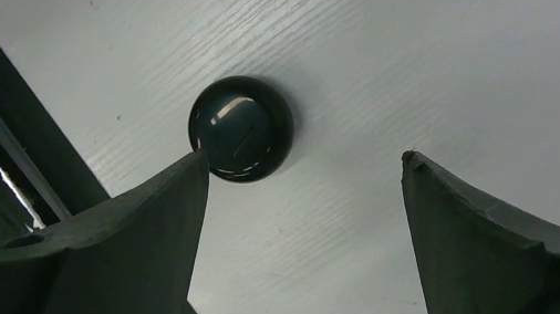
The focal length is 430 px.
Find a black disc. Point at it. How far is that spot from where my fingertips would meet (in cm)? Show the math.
Where the fingertips would meet: at (304, 159), depth ≈ 14.9 cm
Black disc: at (239, 117), depth ≈ 18.7 cm
Ahead = object depth - fingertip depth = 18.7 - 14.9 = 3.8 cm
Right of the fingertips ≈ -2.8 cm
Down from the fingertips ≈ -1.4 cm
Total distance = √(ahead² + right² + down²) = √(3.8² + (-2.8)² + (-1.4)²) = 4.9 cm
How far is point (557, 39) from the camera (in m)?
0.176
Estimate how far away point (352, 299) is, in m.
0.210
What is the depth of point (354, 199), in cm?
20.3
